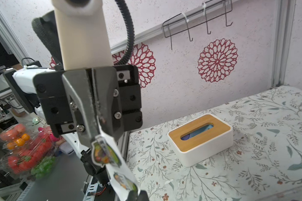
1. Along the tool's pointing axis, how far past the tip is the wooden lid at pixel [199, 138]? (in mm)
310 millimetres
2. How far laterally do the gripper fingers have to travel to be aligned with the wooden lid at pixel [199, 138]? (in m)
0.191 metres right
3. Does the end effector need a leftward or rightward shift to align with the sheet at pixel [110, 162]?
left
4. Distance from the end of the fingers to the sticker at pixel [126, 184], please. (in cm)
1.4 centimetres
